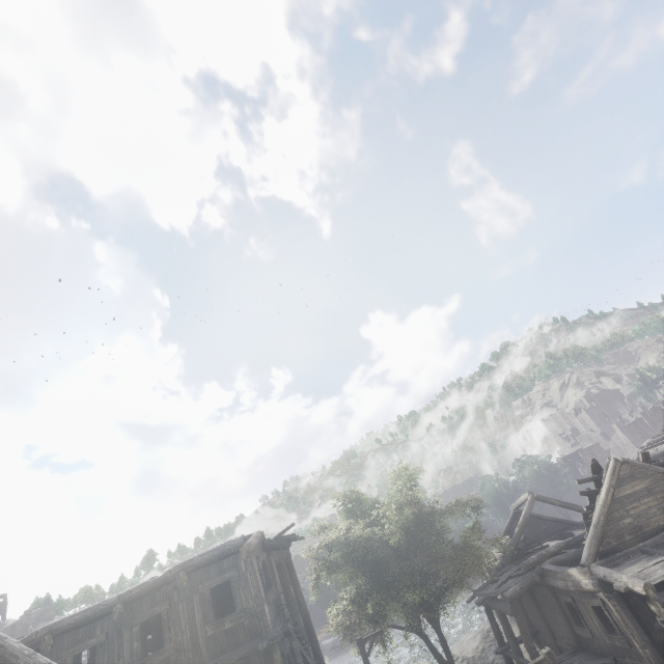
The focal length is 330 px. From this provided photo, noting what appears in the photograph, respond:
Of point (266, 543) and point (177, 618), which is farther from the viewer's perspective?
point (266, 543)

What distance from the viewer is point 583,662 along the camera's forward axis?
14016 mm

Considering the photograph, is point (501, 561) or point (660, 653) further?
point (501, 561)

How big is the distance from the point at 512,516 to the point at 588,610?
1341cm

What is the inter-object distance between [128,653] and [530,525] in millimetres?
27568

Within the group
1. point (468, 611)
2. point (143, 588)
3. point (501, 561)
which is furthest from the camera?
point (468, 611)

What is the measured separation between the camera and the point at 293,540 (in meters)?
16.9

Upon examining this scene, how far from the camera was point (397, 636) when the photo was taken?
43.2m

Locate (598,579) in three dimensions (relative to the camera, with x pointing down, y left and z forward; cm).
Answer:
(963, -1036, 1292)

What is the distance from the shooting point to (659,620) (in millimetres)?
10711

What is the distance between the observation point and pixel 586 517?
16609mm

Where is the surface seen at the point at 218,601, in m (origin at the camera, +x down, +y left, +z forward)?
(10.28, 4.34, 12.67)

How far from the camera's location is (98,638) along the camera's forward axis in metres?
10.7

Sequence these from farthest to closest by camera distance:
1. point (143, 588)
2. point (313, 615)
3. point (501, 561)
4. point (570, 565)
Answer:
1. point (313, 615)
2. point (501, 561)
3. point (570, 565)
4. point (143, 588)

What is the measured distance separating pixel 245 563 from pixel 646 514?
16.9 meters

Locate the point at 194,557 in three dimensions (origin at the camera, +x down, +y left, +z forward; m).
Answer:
(8.02, 4.89, 11.80)

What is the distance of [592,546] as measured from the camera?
1378 cm

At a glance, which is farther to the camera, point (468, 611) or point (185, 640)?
point (468, 611)

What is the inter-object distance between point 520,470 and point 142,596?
231 feet

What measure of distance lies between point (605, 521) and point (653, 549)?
1561 millimetres

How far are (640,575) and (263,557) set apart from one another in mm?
13753

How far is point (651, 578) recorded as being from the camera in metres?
11.6

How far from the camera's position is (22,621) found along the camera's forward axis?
75.1m
